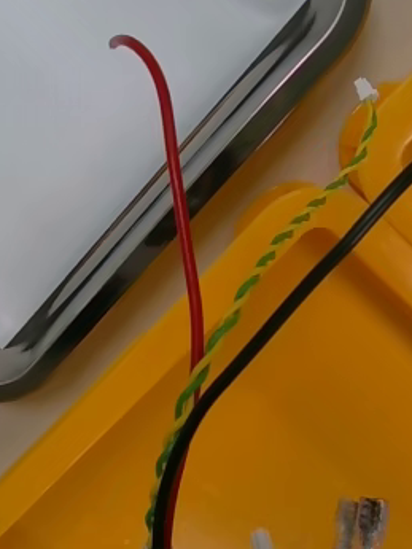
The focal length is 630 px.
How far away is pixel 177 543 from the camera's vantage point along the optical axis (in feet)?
1.101

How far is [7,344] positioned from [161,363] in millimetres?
101

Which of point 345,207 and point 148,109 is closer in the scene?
point 345,207

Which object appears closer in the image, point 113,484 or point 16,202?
point 16,202

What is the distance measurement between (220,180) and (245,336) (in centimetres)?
8.5

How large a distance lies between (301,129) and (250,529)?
206mm

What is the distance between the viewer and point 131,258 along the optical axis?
0.260 metres

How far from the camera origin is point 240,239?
0.725 ft

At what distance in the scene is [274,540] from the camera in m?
0.335

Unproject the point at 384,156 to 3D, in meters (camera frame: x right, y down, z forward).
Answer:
(0.059, -0.039, 0.215)

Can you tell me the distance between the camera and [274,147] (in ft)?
0.919

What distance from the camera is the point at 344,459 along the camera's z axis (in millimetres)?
322

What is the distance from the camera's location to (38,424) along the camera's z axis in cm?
31.7

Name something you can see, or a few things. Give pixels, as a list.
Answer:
- cables (178, 454)

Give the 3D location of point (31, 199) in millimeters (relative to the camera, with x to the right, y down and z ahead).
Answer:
(-80, -34, 282)

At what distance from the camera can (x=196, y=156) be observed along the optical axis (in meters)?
0.260

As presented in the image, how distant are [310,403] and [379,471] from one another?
5.3 cm

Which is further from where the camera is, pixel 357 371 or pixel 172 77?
pixel 357 371
